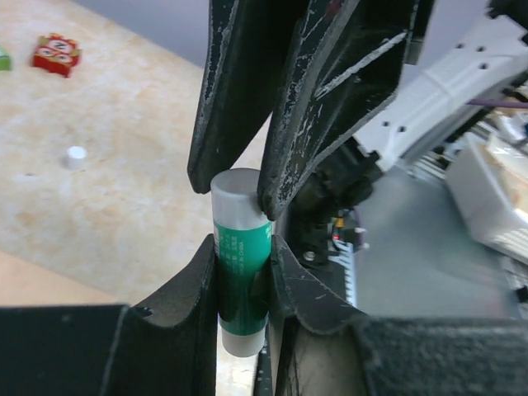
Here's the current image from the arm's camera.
> is the green glue stick thinner than 36 millimetres across
Yes.
> Which sits in front relative to the camera, the small white cap at (76,152) or the green glue stick?
The green glue stick.
> Estimate, in the real 3D scene, the distance from the green glue stick at (241,223) to the small white cap at (76,152).
371 millimetres.
